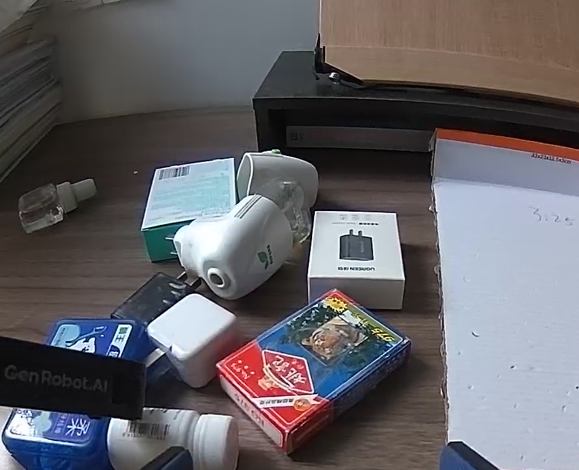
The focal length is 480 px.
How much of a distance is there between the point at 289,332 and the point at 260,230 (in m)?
0.07

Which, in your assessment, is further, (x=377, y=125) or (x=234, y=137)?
(x=234, y=137)

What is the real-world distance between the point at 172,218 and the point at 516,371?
0.813 ft

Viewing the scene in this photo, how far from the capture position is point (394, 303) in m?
0.29

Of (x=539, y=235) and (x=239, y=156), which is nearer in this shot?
(x=539, y=235)

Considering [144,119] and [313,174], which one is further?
[144,119]

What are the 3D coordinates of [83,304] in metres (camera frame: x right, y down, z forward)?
(-0.145, 0.044, 0.322)

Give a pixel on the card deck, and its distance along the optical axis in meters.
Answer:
(313, 364), 0.241 meters

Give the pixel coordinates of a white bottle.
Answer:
(176, 436)

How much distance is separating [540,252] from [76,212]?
0.40 metres

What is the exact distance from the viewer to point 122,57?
0.62 metres

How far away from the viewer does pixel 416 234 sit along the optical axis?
365mm

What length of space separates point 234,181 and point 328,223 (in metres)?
0.09

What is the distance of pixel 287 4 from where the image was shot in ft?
1.86

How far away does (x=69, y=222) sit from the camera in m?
0.42

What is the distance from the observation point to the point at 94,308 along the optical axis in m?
0.32

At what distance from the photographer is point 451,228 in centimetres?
36.7

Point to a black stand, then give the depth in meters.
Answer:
(444, 105), 0.398 meters

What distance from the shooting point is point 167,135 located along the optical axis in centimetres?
57.1

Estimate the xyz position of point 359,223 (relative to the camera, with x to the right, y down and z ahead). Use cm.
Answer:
(4.7, -0.8, 33.3)
